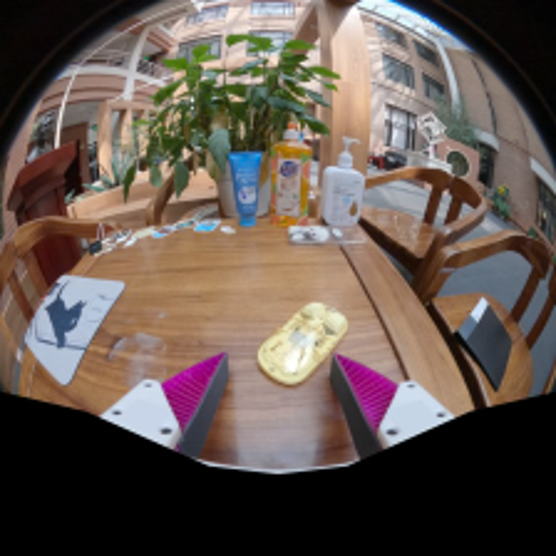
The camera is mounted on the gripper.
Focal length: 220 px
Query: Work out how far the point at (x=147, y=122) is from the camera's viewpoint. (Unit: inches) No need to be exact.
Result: 26in
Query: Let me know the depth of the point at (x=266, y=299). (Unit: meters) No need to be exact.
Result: 0.28m
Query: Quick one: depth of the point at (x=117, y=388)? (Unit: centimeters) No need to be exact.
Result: 15cm
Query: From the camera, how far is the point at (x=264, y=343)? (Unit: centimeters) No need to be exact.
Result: 21cm
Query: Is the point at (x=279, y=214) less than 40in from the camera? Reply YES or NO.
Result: YES
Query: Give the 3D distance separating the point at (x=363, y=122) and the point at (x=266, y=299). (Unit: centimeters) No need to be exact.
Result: 154cm
